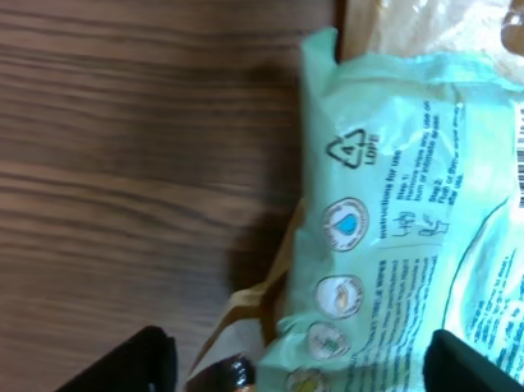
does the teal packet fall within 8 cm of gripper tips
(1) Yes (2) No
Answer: 1
